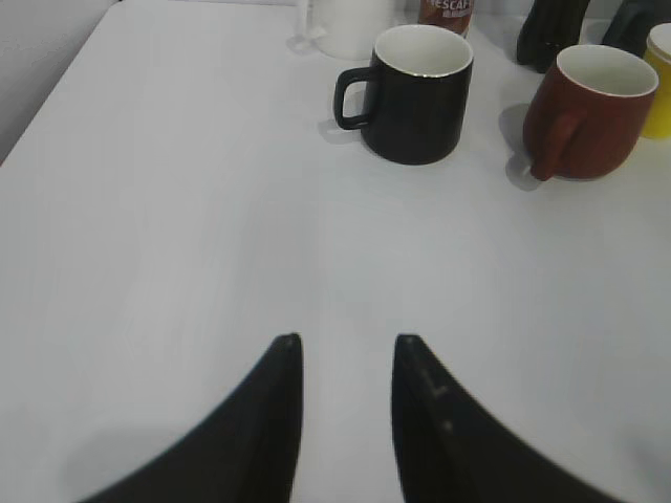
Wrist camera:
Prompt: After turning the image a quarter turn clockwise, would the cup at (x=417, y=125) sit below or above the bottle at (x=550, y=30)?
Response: Above.

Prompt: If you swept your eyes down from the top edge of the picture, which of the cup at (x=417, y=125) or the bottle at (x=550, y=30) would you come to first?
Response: The bottle.

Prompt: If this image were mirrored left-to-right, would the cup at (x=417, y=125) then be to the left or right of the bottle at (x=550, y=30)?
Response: Right.

